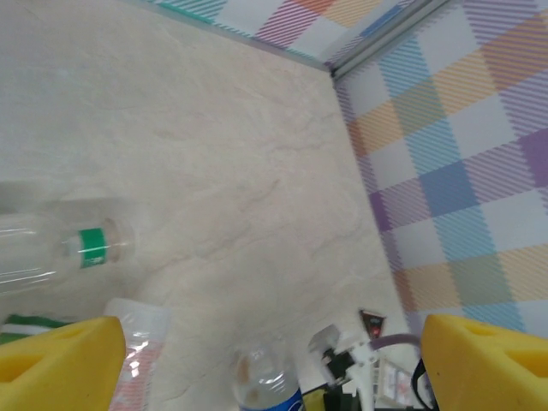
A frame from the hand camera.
Depth-wise, which is further back, the spot at (473,338) or the spot at (56,95)?
=> It's the spot at (56,95).
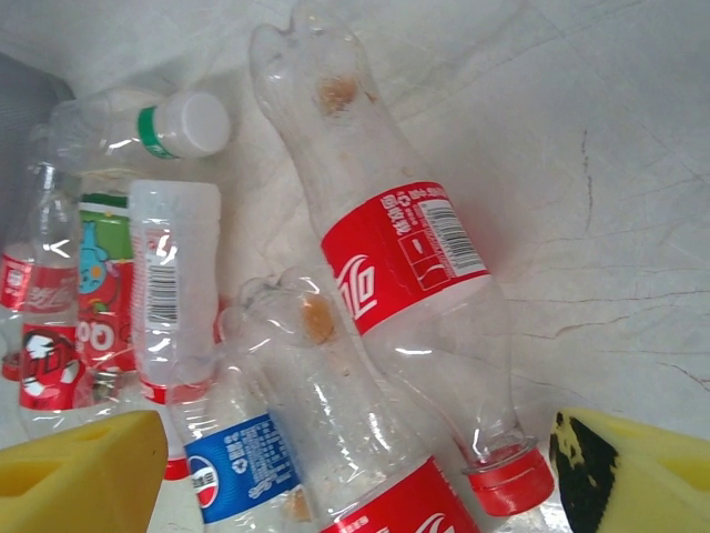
Depth-wise, which is further back, the spot at (98,348) or the spot at (509,434)?
=> It's the spot at (98,348).
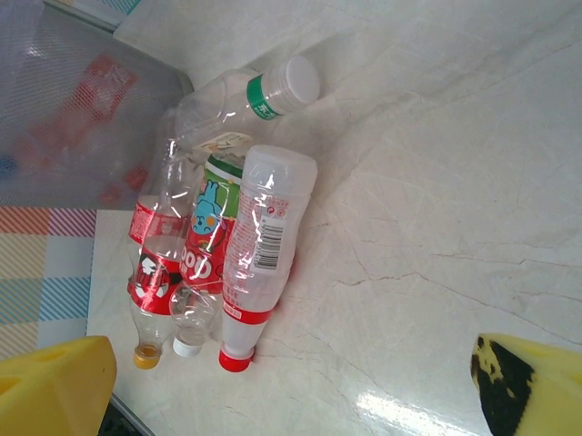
Depth-wise, which is further back, the spot at (576,212) or the spot at (326,242)?
=> It's the spot at (326,242).
